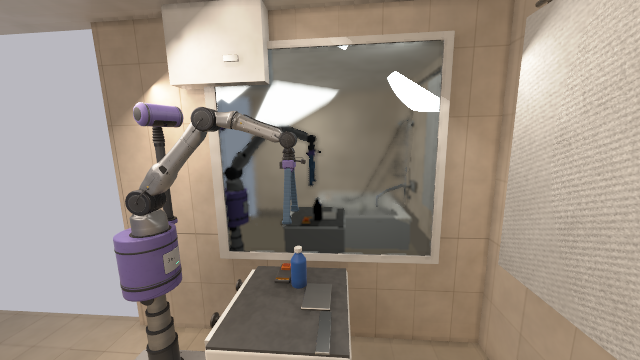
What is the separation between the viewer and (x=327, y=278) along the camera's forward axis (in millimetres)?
1381

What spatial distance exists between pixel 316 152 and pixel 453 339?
189.3cm

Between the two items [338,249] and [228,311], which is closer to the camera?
[228,311]

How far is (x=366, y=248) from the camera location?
1836 mm

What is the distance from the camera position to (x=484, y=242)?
1.802m

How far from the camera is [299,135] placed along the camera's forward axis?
68.24 inches

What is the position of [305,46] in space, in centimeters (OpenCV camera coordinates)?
(-9.8, -90.3, 161.5)

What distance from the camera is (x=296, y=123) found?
1.720 meters

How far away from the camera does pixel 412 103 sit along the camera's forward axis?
1.631 m

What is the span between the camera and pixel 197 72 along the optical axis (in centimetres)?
161.8

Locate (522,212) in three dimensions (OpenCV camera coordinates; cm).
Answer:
(105.1, 16.9, 124.0)

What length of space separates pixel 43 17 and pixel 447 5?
9.177 feet

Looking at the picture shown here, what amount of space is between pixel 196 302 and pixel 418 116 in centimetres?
237.9

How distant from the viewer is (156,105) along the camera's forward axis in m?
1.379

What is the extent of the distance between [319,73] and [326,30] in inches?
11.79

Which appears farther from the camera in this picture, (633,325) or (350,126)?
(350,126)

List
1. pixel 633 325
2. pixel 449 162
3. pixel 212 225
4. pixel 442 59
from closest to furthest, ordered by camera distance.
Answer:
pixel 633 325 → pixel 442 59 → pixel 449 162 → pixel 212 225

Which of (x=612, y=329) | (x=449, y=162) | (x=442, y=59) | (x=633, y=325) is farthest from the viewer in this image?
(x=449, y=162)

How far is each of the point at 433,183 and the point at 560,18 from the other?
101.6 centimetres

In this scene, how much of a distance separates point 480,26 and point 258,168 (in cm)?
178.7

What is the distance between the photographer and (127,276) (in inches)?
49.04

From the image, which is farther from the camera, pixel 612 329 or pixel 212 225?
pixel 212 225

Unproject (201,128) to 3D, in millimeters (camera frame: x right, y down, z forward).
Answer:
(-591, -257, 1190)
